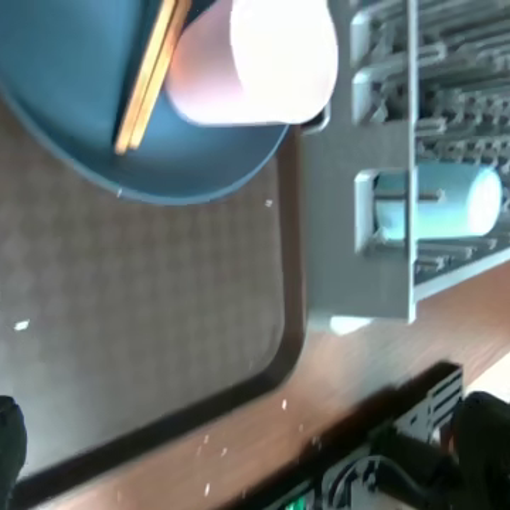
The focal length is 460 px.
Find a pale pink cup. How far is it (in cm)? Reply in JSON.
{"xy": [255, 57], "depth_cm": 22.3}
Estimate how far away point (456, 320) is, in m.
0.62
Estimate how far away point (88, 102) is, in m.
0.25
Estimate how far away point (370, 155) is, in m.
0.33
